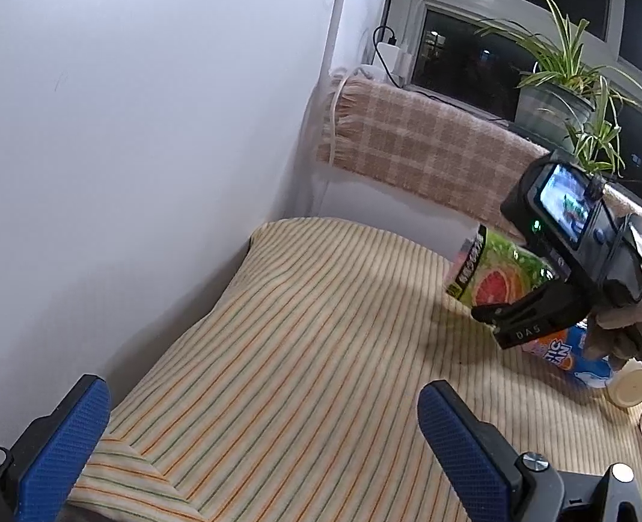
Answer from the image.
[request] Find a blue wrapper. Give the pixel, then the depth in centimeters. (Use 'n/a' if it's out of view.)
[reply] 571,358, 32.4cm
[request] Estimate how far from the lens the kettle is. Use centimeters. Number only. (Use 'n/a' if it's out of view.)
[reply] n/a
